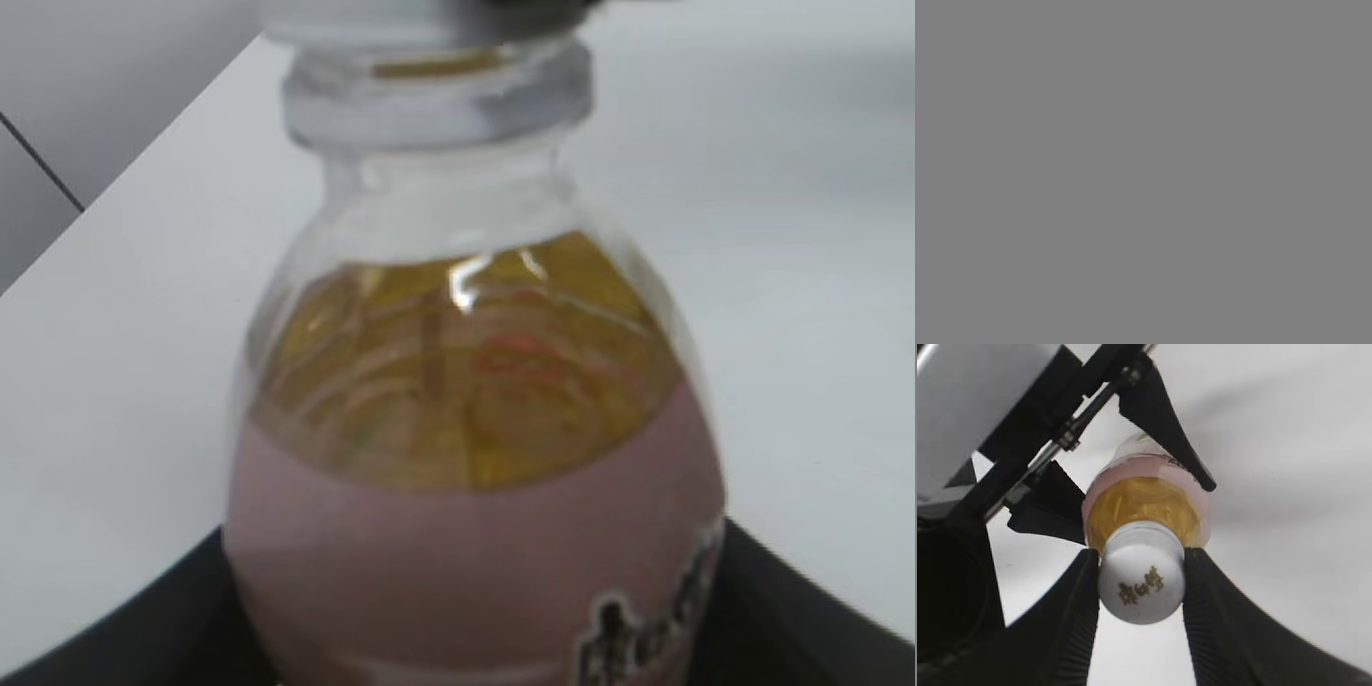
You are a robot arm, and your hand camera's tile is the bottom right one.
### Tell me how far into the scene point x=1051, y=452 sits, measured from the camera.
7.2 inches

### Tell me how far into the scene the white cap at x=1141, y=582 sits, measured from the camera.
4.5 inches

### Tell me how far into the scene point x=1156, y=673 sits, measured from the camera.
12.6 inches

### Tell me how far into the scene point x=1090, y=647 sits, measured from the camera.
4.0 inches

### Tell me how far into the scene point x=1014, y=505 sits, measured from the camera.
7.1 inches

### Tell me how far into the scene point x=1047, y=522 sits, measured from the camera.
7.2 inches

